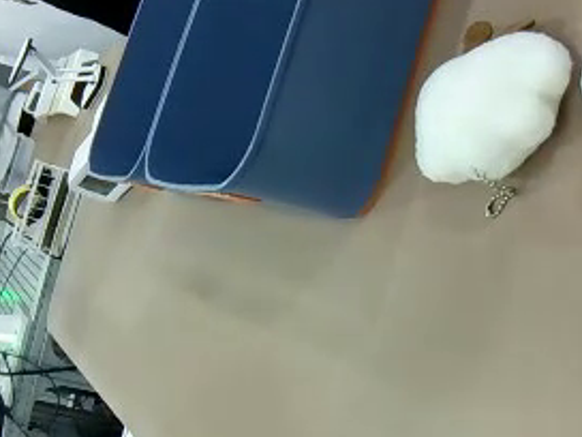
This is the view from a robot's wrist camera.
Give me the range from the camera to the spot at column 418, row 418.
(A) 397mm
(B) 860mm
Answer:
A
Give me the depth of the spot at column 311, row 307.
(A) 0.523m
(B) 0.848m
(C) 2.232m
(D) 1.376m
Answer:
A
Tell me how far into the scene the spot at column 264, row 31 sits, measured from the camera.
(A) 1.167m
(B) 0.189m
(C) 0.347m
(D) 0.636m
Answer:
D
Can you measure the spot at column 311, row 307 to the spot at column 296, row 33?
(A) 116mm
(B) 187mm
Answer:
B
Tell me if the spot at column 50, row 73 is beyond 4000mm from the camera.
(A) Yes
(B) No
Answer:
B
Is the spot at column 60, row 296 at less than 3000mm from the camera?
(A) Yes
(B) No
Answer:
A
